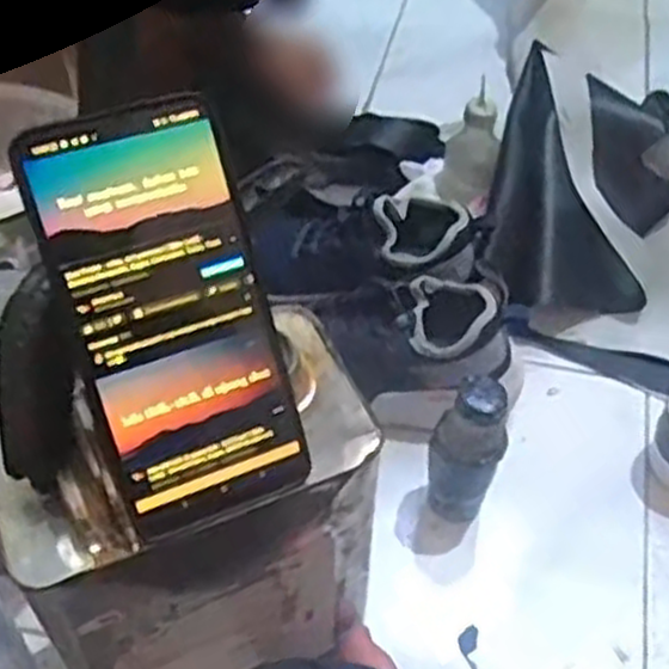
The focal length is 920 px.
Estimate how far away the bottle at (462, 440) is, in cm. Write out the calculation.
Edge pixels: (496, 381), (438, 515)
True size across the line of sight ≈ 9.9 cm
Size in pixels = √((496 − 438)² + (515 − 381)²) = 146 px
Depth = focal length × true size / size in pixels = 920 × 9.9 / 146 = 62.4 cm
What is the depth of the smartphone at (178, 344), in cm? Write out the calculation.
Edge pixels: (102, 111), (224, 514)
True size across the line of sight ≈ 16.8 cm
Size in pixels = √((224 − 102)² + (514 − 111)²) = 421 px
Depth = focal length × true size / size in pixels = 920 × 16.8 / 421 = 36.7 cm
